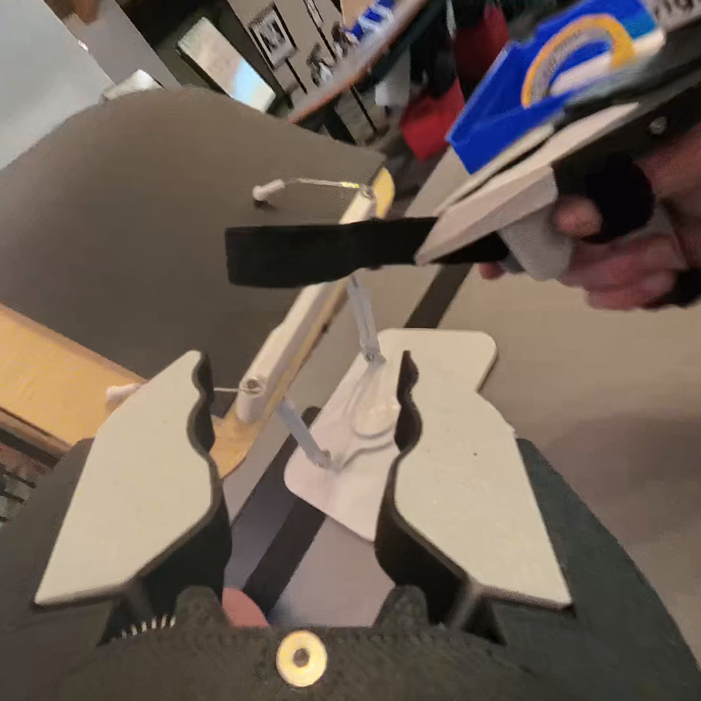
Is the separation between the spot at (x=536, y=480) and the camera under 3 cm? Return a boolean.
false

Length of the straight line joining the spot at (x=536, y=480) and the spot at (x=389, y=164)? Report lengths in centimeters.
335.3 cm

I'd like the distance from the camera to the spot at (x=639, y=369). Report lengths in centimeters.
31.0 cm

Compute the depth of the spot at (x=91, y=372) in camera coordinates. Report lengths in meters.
0.238 m

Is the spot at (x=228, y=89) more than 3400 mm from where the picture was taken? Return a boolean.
false

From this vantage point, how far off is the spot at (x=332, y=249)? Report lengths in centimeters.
18.6 cm

